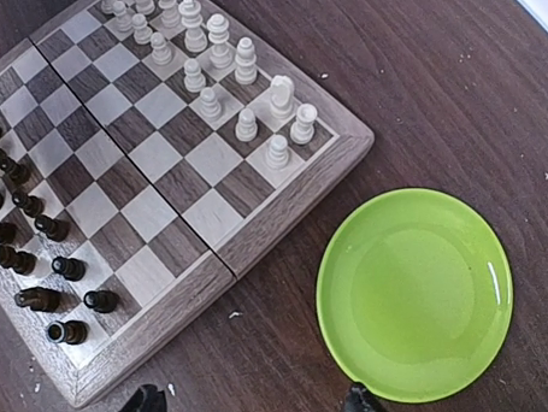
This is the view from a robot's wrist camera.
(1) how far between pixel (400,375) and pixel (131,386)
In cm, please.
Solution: Looks like 18.3 cm.
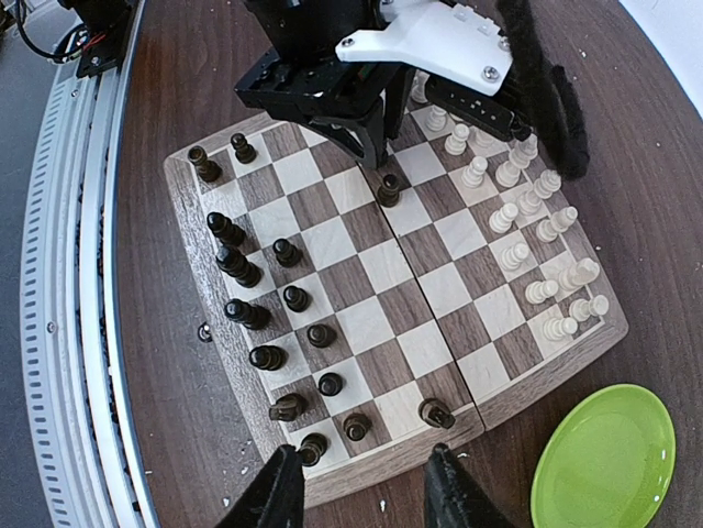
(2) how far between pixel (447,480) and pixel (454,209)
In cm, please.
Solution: Looks like 21.3 cm.
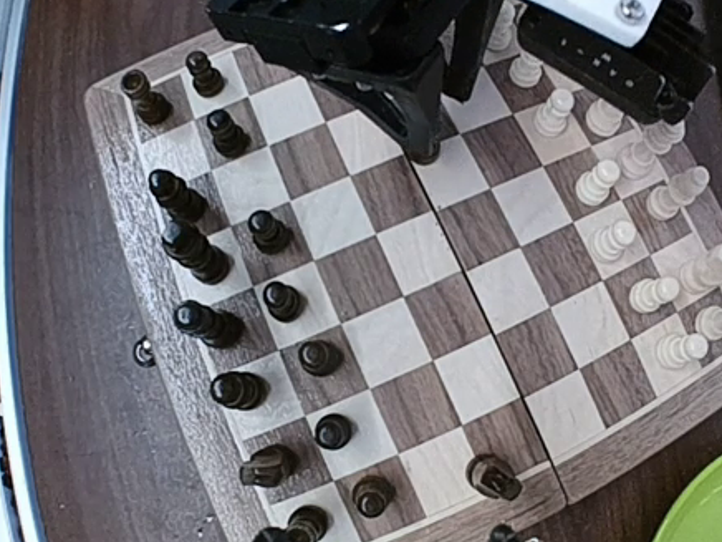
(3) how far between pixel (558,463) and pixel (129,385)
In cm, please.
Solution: Looks like 20.6 cm.
